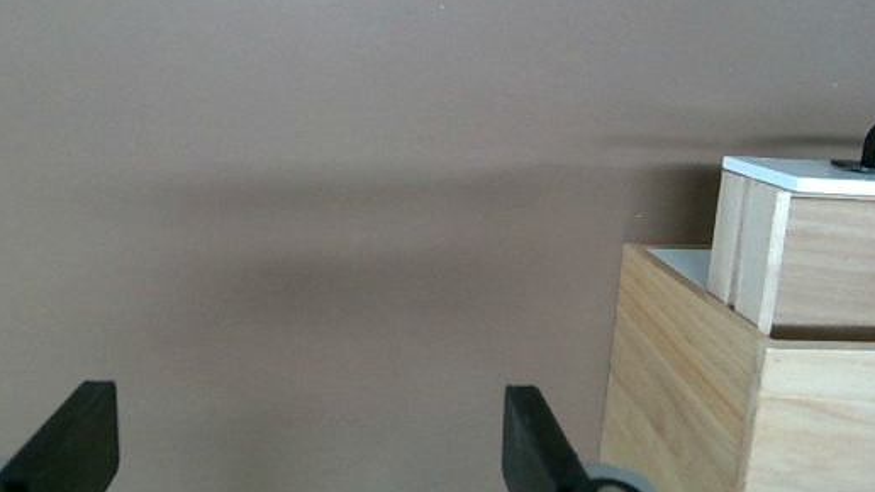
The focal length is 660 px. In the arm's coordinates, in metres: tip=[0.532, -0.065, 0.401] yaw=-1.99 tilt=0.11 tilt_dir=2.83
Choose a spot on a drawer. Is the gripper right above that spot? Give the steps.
Drawer: pixel (808, 243)
Going straight down, the gripper lands at: (336, 128)
Gap right in the picture ≈ 0.313 m
Gap up in the picture ≈ -0.059 m
Picture right, in the arm's axes = (cos(yaw), sin(yaw)) = (cos(-1.99), sin(-1.99)) = (-0.407, -0.913)
Picture up, in the arm's axes = (-sin(yaw), cos(yaw)) = (0.913, -0.407)
Move = gap right * picture right + gap up * picture up = 0.313 * (-0.407, -0.913) + (-0.059) * (0.913, -0.407) = (-0.181, -0.262) m
New position = tip + move = (0.532, -0.065) + (-0.181, -0.262) = (0.351, -0.327) m
Distance to move = sqrt((-0.181)^2 + (-0.262)^2) = 0.318 m
Lined up (within 0.02 m)? 0.318 >= 0.02, so no
